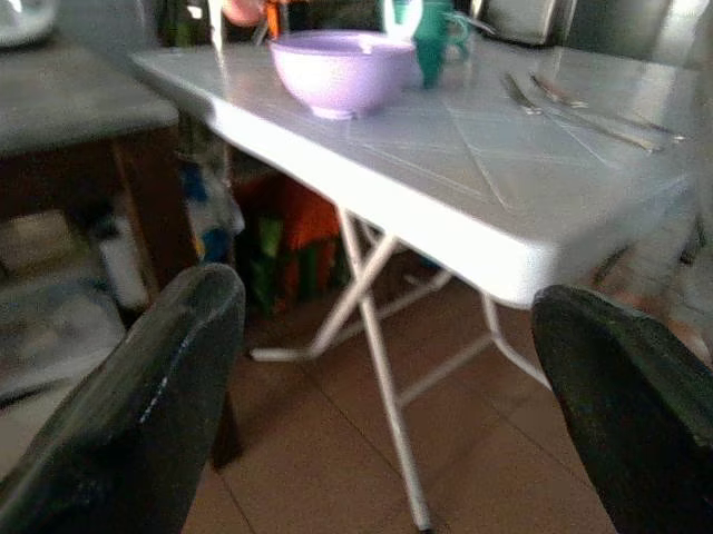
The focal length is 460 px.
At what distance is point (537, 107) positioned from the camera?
51.3 cm

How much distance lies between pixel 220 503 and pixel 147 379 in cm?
90.5

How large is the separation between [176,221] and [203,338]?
52.8cm

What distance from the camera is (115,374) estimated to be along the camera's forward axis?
6.2 centimetres

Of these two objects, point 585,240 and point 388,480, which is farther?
point 388,480

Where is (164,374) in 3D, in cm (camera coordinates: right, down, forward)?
(-2.7, 1.5, 6.3)

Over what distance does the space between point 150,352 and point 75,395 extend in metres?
0.01

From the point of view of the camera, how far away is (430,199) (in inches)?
12.06

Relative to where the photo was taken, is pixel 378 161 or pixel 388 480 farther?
pixel 388 480

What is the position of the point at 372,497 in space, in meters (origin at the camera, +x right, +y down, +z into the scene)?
(0.024, 0.438, 0.849)

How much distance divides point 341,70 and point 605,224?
9.75 inches

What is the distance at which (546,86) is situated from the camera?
1.722 ft

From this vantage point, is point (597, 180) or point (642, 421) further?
point (597, 180)

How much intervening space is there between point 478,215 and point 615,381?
8.84 inches

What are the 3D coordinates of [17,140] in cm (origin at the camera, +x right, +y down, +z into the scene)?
(-31.1, -11.4, 40.9)

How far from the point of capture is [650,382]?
65 mm

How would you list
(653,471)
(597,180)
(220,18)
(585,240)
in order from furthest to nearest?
(220,18)
(597,180)
(585,240)
(653,471)

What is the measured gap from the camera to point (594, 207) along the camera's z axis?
1.013ft

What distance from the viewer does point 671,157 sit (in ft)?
1.33

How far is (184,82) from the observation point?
574 millimetres

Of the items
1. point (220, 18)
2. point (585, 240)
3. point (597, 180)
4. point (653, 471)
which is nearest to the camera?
point (653, 471)

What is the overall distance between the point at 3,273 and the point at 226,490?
61.5 centimetres

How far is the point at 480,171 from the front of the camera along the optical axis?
35.0 centimetres
